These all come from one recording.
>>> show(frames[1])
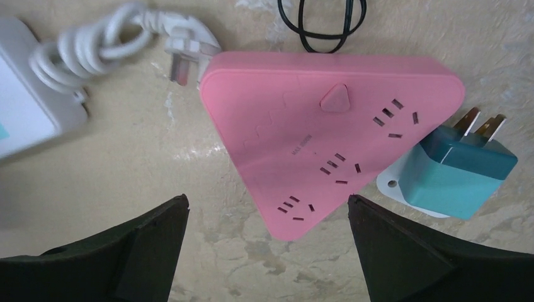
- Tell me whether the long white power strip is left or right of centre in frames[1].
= left
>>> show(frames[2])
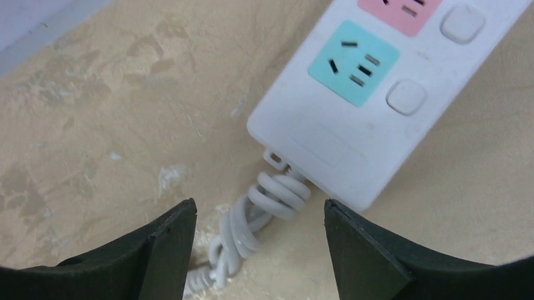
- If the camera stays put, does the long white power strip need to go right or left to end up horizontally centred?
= left
